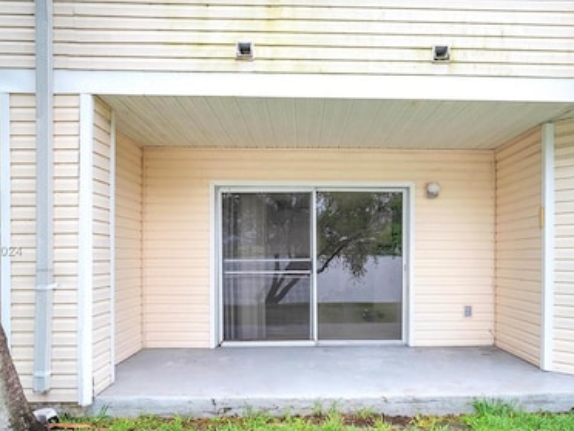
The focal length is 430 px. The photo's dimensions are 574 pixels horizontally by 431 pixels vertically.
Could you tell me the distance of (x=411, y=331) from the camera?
5159 millimetres

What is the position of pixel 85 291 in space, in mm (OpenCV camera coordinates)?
(-1644, 638, 3633)

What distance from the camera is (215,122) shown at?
4.45 meters

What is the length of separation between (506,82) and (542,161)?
1.12 meters

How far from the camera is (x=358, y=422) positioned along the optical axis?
3307 millimetres

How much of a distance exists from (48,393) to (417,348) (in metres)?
3.84

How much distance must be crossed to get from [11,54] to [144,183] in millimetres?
1957

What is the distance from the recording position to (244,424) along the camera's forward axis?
3314 mm

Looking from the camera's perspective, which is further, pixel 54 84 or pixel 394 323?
pixel 394 323

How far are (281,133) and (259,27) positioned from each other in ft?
4.19

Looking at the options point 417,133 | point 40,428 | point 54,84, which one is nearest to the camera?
point 40,428

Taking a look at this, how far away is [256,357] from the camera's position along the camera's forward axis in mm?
4725

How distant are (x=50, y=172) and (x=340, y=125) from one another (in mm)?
2646

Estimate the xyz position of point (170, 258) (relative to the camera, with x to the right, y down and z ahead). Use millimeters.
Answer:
(-1411, 551, 5373)

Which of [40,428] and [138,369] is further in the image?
[138,369]

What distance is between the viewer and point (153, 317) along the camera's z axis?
531cm

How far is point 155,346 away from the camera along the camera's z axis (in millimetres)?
5250

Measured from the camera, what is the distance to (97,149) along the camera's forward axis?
3.90 metres

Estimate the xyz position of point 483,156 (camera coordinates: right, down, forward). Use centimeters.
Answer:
(250, -73, 535)

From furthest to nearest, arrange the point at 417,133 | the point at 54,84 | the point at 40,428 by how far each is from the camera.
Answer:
the point at 417,133 → the point at 54,84 → the point at 40,428

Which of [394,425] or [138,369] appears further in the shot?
[138,369]

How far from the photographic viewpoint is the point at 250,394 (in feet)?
11.7

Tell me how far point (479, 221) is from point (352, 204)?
1.61 metres
